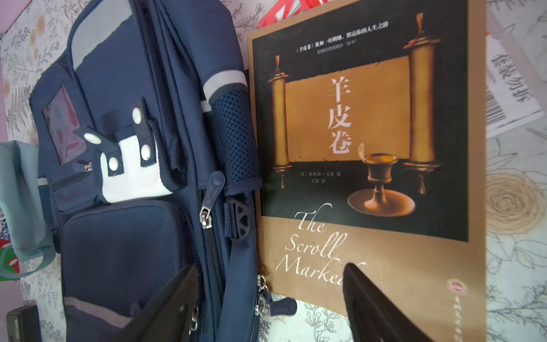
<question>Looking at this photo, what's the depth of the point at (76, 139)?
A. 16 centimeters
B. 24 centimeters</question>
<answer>B</answer>
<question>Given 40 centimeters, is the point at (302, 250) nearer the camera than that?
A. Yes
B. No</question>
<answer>A</answer>
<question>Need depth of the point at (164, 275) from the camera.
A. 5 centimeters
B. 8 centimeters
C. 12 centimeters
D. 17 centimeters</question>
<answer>D</answer>
